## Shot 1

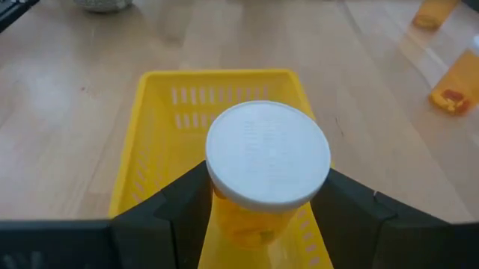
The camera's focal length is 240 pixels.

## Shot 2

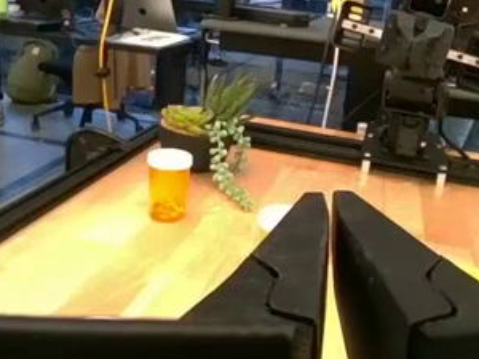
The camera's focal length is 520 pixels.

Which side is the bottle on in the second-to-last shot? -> Right.
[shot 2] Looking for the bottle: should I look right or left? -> Left.
